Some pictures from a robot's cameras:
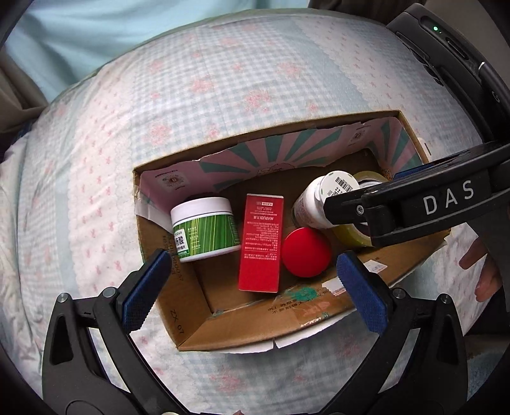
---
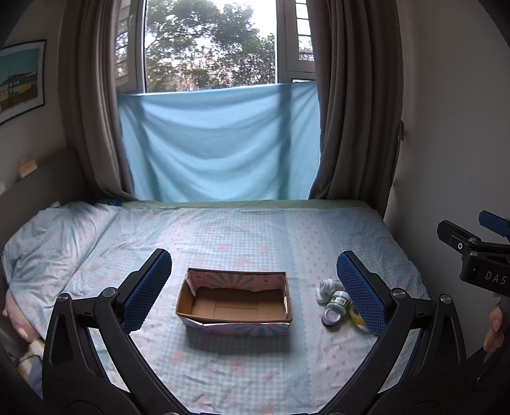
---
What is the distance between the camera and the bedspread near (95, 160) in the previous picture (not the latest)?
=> Seen from the camera, the bedspread near (95, 160) in the previous picture (not the latest) lies at a depth of 27 cm.
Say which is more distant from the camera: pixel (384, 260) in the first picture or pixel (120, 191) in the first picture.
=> Looking at pixel (384, 260) in the first picture and pixel (120, 191) in the first picture, the one further back is pixel (120, 191) in the first picture.
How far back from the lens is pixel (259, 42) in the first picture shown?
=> The depth at pixel (259, 42) in the first picture shown is 34 cm.
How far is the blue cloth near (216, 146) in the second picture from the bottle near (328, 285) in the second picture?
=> Measured point to point, the blue cloth near (216, 146) in the second picture and the bottle near (328, 285) in the second picture are 96 cm apart.
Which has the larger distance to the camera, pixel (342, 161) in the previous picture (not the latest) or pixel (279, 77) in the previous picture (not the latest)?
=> Out of pixel (342, 161) in the previous picture (not the latest) and pixel (279, 77) in the previous picture (not the latest), the one further from the camera is pixel (279, 77) in the previous picture (not the latest).
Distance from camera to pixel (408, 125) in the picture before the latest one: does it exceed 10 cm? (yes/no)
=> Yes.
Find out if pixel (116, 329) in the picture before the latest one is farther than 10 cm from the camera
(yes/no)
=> No.
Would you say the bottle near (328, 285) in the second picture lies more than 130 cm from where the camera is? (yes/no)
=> No.
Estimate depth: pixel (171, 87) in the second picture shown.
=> Along the camera's viewing axis, pixel (171, 87) in the second picture shown is 99 cm out.
